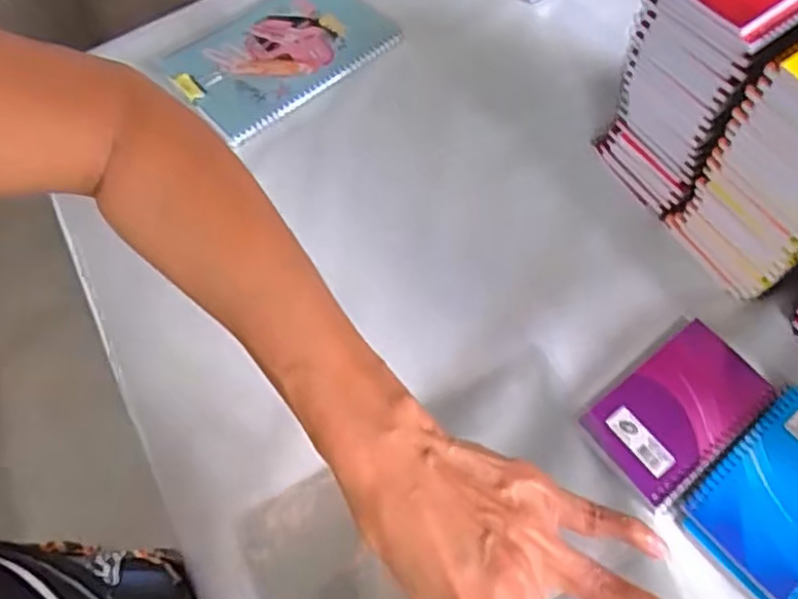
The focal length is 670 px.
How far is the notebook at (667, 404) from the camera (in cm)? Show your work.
Endpoints: (735, 351), (616, 470)
Physical size ≈ 12.6 cm
Size in the image = √((735 - 616)² + (470 - 351)²) = 168 px
Distance from the camera = focal length · physical size / size in the image = 670 · 12.6 / 168 = 50.2 cm
